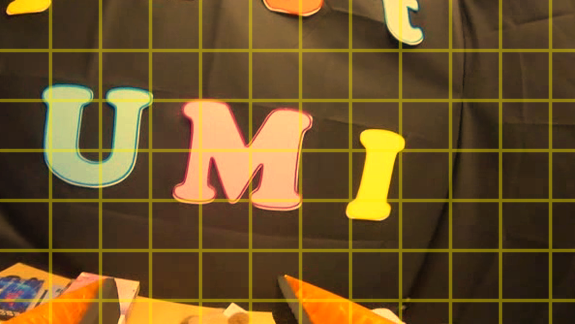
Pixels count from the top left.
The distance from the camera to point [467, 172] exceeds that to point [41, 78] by 29 cm.
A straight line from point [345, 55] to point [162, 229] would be 80 cm long.
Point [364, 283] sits 97 cm from the camera.
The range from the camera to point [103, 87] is 77 cm.
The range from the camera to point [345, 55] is 92 cm.
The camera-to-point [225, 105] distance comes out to 84 cm.
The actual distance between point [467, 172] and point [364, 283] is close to 56 cm.
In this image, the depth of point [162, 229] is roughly 83 cm.
